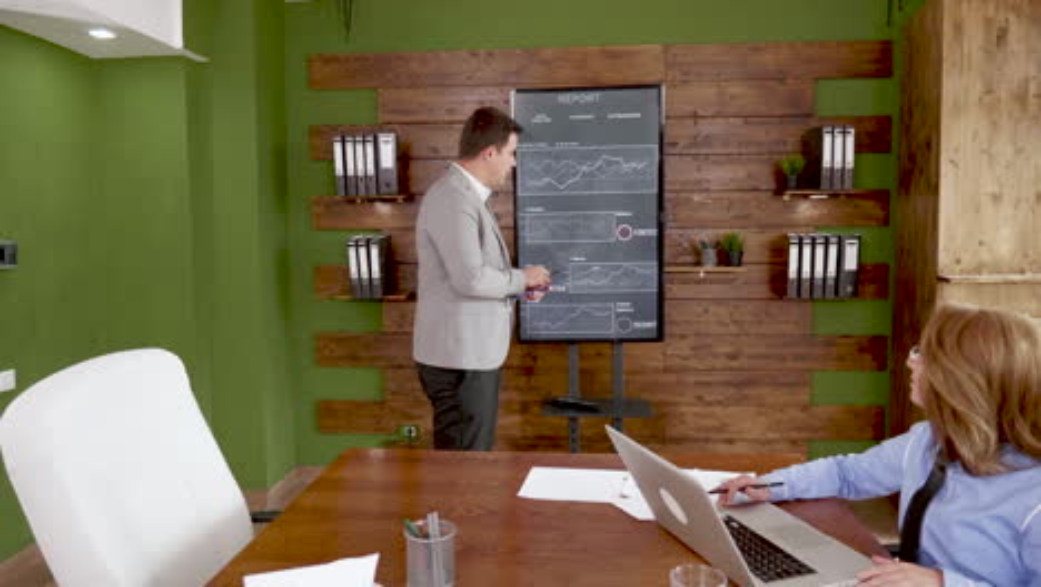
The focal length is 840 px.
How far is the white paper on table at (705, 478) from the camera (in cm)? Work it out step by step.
Opposite edges: (618, 486), (738, 475)
Actual size ≈ 24.8 cm
Size in pixels = √((738 − 618)² + (486 − 475)²) = 121 px
Distance from the camera = focal length × actual size ÷ size in pixels = 840 × 24.8 ÷ 121 = 172.2 cm
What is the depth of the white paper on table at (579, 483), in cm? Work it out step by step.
Opposite edges: (522, 482), (622, 487)
Actual size ≈ 21.5 cm
Size in pixels = √((622 − 522)² + (487 − 482)²) = 100 px
Distance from the camera = focal length × actual size ÷ size in pixels = 840 × 21.5 ÷ 100 = 180.6 cm
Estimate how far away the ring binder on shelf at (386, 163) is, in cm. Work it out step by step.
Opposite edges: (387, 132), (388, 195)
Actual size ≈ 30.0 cm
Size in pixels = √((388 − 387)² + (195 − 132)²) = 63 px
Distance from the camera = focal length × actual size ÷ size in pixels = 840 × 30.0 ÷ 63 = 400.0 cm
